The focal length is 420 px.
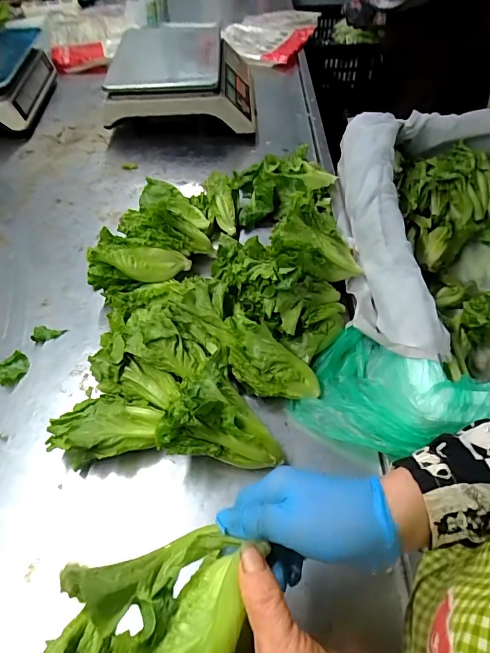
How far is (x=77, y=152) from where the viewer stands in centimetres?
89.0

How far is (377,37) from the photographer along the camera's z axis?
1.33 metres

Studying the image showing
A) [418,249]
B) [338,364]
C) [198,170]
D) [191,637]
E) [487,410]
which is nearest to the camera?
[191,637]

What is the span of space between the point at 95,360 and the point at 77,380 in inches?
2.82

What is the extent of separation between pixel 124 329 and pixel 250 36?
134.3 centimetres

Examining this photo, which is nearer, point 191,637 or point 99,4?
point 191,637

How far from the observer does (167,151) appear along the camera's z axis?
88.8 centimetres

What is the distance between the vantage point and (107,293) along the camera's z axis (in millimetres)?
588

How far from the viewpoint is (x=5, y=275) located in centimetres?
66.7

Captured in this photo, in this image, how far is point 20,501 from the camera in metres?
0.44

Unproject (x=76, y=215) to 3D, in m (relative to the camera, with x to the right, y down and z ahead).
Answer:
(-0.303, -0.199, 0.751)

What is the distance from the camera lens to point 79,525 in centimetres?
42.9

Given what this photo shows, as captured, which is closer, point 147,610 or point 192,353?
point 147,610

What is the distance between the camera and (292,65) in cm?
118.3

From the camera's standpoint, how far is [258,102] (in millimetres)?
1016

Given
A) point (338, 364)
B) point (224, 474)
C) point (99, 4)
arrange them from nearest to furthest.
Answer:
point (224, 474) → point (338, 364) → point (99, 4)

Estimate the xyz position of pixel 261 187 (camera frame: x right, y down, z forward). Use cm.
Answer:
(2.7, -23.3, 69.9)

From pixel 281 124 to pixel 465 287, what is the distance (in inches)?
22.37

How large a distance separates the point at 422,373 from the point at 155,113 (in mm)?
762

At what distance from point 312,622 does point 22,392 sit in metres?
0.41

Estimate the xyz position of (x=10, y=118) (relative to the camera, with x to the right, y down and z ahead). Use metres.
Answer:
(-0.508, -0.449, 0.903)

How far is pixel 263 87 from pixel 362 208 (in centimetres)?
66.8

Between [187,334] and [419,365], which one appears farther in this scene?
[187,334]
